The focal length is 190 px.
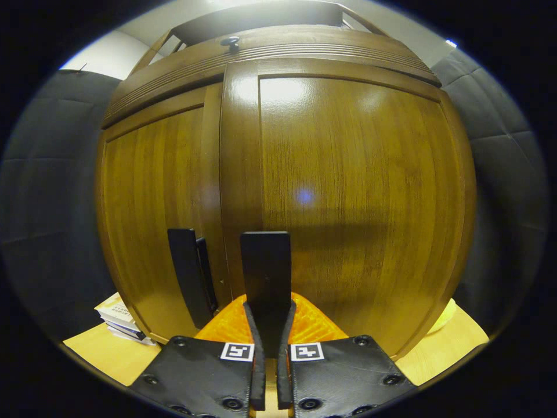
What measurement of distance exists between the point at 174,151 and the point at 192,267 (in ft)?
0.40

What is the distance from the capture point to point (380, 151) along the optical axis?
0.415ft

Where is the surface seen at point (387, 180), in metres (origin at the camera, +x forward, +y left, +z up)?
(0.129, -0.087, 0.026)

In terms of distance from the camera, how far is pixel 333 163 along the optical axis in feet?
0.43

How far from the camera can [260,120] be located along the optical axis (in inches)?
5.23

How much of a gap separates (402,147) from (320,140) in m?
0.07

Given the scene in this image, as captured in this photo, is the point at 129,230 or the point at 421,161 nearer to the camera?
the point at 421,161

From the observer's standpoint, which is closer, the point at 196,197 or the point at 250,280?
the point at 250,280

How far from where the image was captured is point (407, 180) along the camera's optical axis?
0.13 meters

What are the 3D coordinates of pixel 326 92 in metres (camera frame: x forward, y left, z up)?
(0.125, -0.042, 0.112)

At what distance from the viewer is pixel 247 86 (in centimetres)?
12.8

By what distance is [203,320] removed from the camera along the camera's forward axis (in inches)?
5.52

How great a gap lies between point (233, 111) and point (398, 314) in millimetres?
278

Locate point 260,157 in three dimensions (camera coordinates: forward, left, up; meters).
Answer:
(0.136, 0.013, 0.044)

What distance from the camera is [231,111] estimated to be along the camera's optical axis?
0.434 feet

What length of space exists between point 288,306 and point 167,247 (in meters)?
0.14

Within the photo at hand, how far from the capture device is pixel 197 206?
0.15 meters

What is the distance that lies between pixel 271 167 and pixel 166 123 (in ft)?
0.42

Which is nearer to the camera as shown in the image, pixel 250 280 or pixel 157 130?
pixel 250 280

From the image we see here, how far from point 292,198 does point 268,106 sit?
3.48 inches

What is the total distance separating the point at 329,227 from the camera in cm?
13.9
